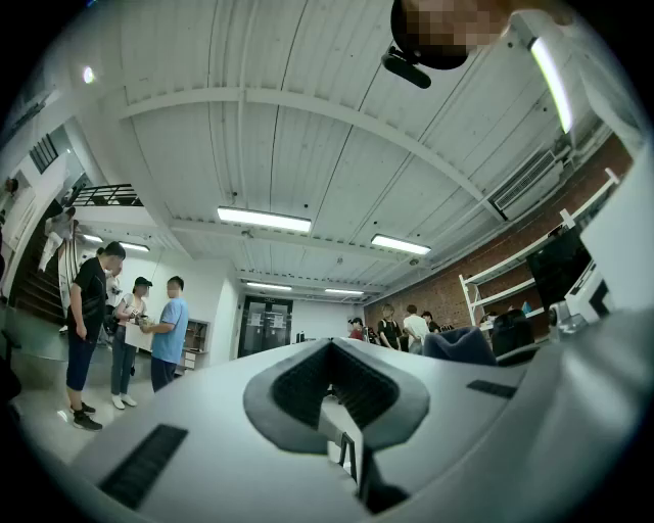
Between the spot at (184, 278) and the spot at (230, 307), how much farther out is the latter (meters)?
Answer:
The spot at (230, 307) is 0.87 m farther back.
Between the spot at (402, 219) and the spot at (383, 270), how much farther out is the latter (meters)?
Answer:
The spot at (383, 270) is 1.76 m farther back.
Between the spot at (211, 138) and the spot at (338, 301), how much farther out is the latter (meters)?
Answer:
The spot at (338, 301) is 4.18 m farther back.
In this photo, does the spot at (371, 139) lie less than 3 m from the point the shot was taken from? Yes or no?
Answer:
Yes
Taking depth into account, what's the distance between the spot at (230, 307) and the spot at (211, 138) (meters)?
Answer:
It's about 3.85 m.
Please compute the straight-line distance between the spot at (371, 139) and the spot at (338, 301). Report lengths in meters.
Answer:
The distance is about 4.84 m.
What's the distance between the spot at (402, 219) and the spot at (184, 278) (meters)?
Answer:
That's roughly 4.71 m.
